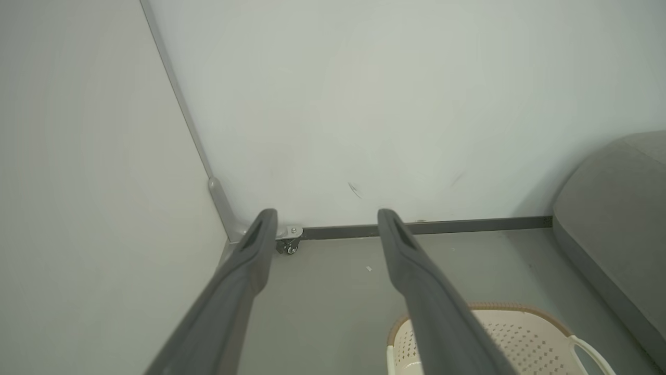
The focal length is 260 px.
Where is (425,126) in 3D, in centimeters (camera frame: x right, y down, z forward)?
(20.1, -11.9, 54.7)

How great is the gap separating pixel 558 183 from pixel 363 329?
60.9cm

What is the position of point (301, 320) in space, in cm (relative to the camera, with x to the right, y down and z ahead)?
(-7.0, 30.7, 56.0)

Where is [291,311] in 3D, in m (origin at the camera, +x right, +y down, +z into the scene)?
(-0.094, 0.297, 0.577)

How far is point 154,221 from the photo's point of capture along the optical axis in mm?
403

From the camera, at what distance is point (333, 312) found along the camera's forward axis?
56.9 centimetres

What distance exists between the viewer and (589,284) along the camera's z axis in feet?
1.882

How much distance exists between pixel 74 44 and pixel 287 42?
0.979 feet

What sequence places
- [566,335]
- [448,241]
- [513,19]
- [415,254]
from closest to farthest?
[415,254], [566,335], [513,19], [448,241]

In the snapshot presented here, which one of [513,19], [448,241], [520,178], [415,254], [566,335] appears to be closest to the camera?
[415,254]

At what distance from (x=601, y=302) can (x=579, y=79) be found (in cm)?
49.7

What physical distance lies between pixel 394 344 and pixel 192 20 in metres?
0.625

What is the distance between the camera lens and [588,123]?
53.0 cm

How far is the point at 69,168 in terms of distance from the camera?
268mm

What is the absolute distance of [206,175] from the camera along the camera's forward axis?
0.581 metres

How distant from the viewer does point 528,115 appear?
1.728 ft

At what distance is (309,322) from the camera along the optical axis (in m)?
0.553

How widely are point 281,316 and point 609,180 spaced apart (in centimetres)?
73.3

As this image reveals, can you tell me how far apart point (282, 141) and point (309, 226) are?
27.4 centimetres

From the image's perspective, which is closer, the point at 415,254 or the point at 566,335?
the point at 415,254

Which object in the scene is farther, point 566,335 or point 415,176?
point 415,176

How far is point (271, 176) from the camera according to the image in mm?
625

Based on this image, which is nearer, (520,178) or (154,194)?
(154,194)
